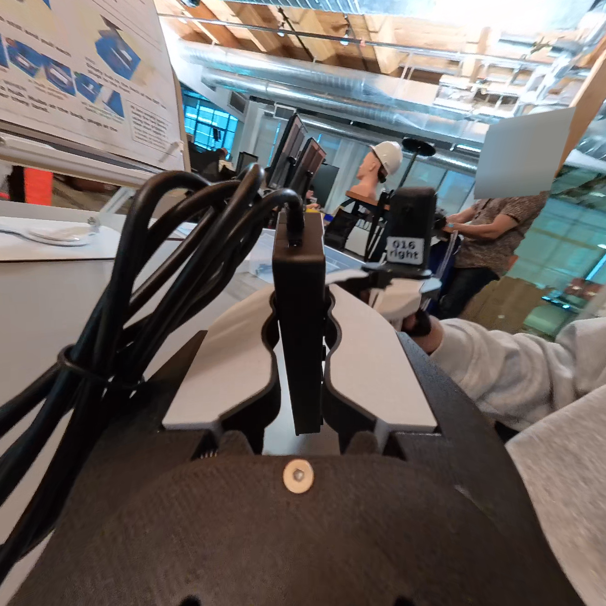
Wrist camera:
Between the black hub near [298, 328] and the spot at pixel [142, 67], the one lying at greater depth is the spot at pixel [142, 67].
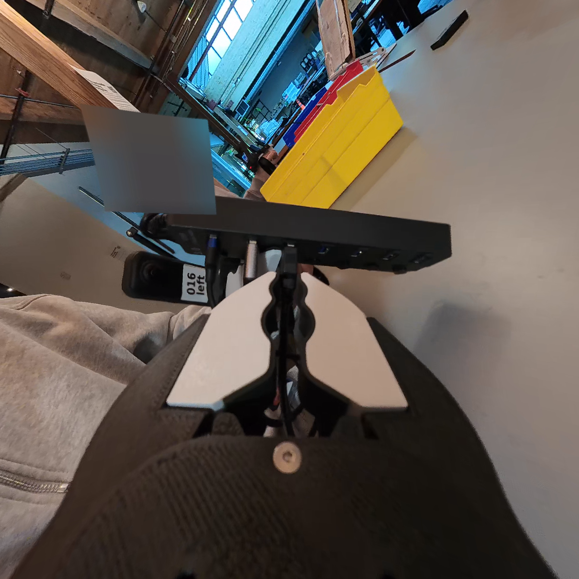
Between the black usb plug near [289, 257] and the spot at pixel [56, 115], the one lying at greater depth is the spot at pixel [56, 115].
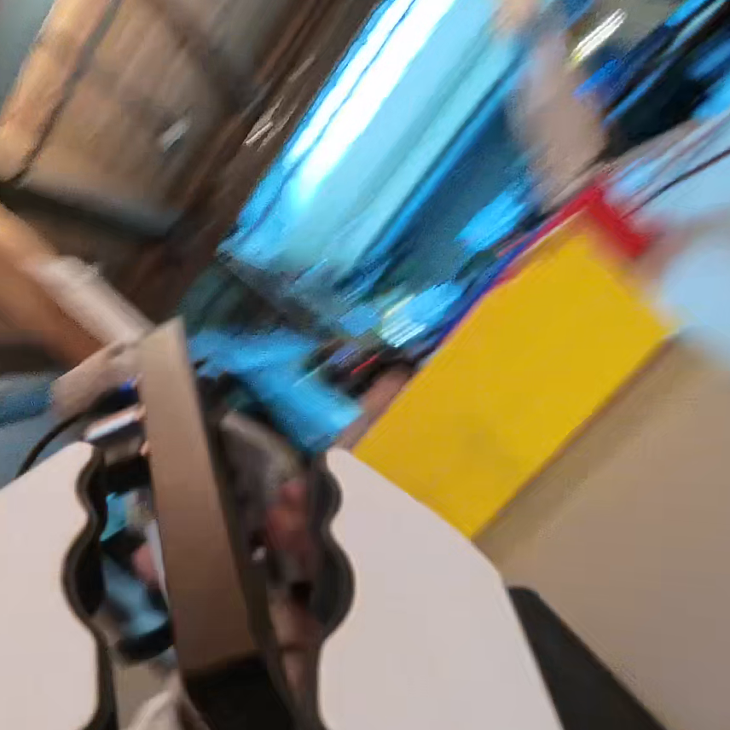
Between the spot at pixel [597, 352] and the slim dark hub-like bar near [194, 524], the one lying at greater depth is the spot at pixel [597, 352].
